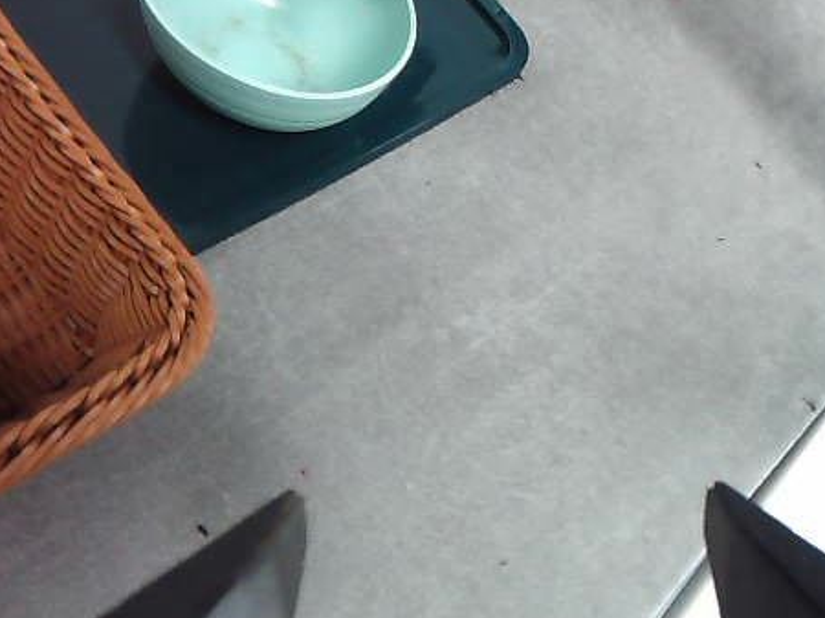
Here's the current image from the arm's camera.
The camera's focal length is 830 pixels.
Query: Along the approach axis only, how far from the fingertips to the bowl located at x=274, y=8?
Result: roughly 34.8 cm
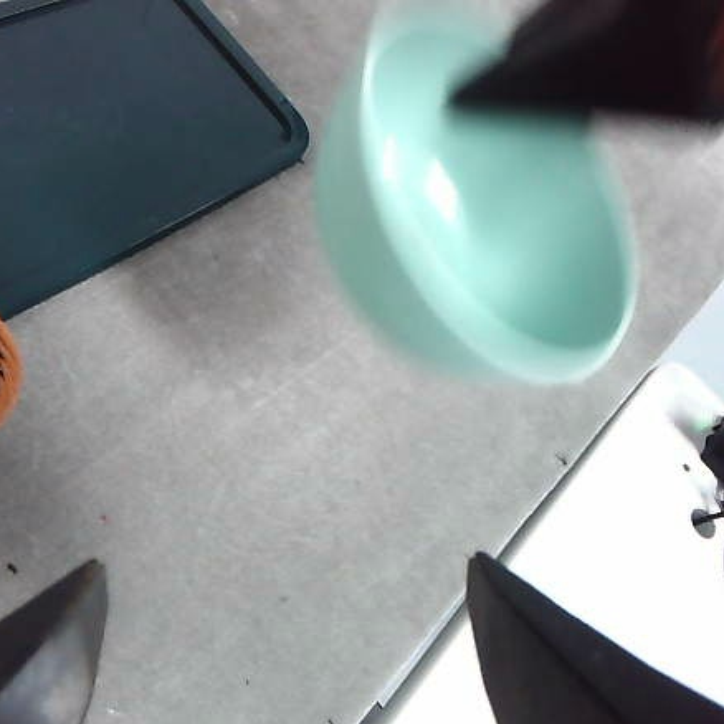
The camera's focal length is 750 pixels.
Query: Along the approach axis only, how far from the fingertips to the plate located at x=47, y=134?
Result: roughly 32.3 cm
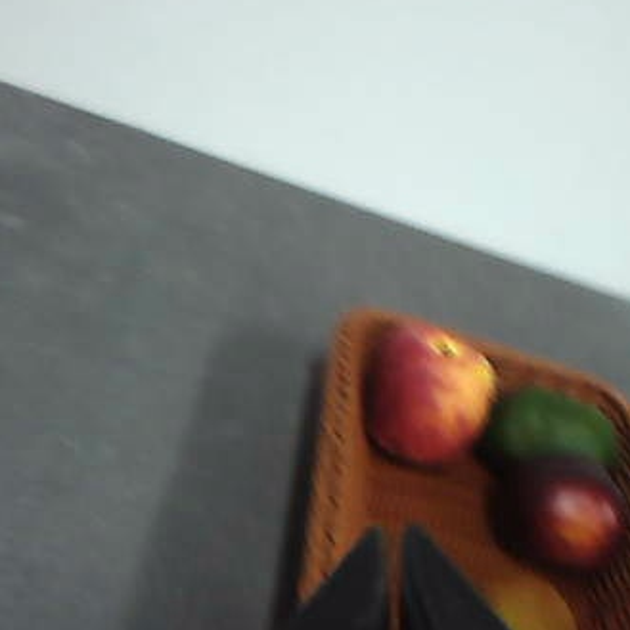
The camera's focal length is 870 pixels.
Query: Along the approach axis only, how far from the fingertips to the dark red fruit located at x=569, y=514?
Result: roughly 26.6 cm
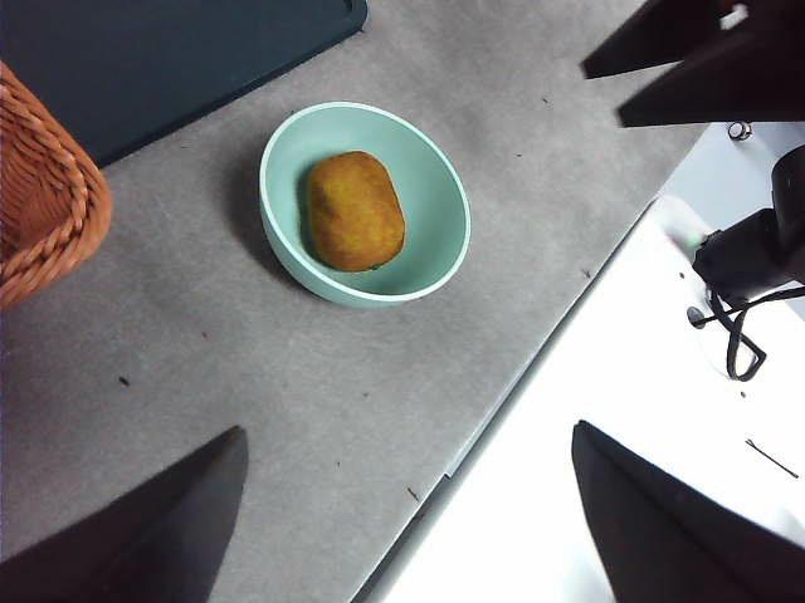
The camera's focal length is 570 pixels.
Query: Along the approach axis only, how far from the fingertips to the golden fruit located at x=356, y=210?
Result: roughly 20.6 cm
